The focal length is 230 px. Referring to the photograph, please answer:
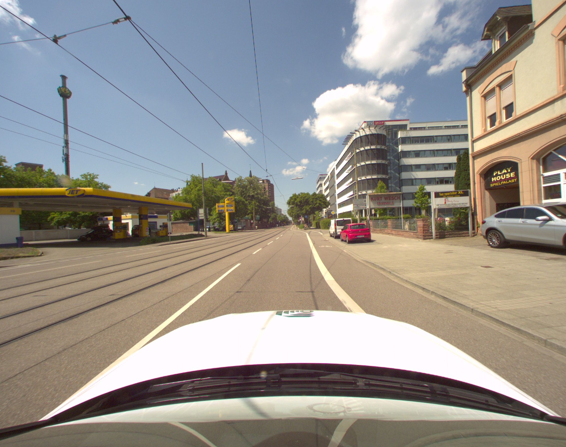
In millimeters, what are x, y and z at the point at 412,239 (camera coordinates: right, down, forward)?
(8416, 1055, 14604)

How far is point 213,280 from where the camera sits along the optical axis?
6606mm

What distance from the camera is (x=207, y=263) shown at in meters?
10.1

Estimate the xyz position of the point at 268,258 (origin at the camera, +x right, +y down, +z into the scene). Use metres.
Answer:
(-0.62, 1.56, 10.32)

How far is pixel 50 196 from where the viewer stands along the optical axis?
22354 mm

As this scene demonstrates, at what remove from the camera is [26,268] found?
11396mm

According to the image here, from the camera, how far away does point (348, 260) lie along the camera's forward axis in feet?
31.5

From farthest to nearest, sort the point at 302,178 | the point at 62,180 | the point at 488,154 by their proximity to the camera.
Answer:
the point at 62,180, the point at 302,178, the point at 488,154

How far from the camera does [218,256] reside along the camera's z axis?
12289 millimetres

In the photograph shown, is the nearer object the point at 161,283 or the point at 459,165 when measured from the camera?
the point at 161,283

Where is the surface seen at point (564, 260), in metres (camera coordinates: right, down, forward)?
(7.70, 1.01, 6.03)

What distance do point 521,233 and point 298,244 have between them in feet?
40.8

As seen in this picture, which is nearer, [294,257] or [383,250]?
[294,257]

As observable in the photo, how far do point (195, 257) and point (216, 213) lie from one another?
4755 cm

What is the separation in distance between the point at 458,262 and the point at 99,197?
29.1m

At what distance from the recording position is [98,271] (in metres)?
9.24

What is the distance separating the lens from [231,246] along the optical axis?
698 inches

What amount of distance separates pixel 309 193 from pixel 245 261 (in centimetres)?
5060

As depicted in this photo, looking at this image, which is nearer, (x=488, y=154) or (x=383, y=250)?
(x=383, y=250)

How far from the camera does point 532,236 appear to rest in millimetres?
7310

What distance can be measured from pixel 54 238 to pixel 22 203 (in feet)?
100

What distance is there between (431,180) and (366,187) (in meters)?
16.8

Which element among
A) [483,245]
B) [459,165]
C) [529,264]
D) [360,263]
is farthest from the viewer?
[459,165]
